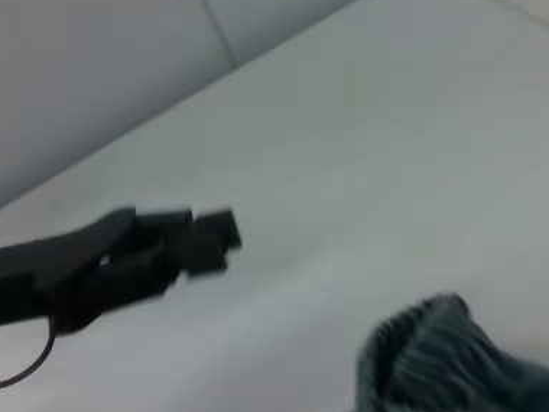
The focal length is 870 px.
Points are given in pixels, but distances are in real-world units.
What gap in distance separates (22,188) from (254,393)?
1.267 ft

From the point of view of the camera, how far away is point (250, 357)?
522mm

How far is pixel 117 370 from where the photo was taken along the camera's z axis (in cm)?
55.7

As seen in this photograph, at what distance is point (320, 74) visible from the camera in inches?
28.66

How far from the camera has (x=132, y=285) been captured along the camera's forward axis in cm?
40.9

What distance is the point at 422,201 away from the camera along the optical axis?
56.3 cm

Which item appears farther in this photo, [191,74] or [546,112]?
[191,74]

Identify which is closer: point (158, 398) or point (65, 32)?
point (158, 398)

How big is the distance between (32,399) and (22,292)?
0.624 feet

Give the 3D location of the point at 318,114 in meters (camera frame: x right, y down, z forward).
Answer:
(0.035, -0.072, 0.685)

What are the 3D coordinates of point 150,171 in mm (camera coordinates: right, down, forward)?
(-102, -29, 719)

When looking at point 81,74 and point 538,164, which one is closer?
point 538,164

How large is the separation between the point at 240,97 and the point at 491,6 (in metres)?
0.219

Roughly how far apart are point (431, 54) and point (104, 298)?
38.0 centimetres

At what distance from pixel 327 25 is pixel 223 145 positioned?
165 mm

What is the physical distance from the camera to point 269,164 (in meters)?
0.661

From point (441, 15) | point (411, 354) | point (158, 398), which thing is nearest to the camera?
point (411, 354)

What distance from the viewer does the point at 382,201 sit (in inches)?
22.77

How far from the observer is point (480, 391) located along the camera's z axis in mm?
365

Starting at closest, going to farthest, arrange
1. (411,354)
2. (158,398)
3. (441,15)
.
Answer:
(411,354)
(158,398)
(441,15)

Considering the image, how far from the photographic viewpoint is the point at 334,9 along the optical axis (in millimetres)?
822

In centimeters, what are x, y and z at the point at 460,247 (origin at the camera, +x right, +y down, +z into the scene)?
(11.0, 2.5, 52.1)

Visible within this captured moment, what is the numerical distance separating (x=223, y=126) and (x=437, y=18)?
0.198 m
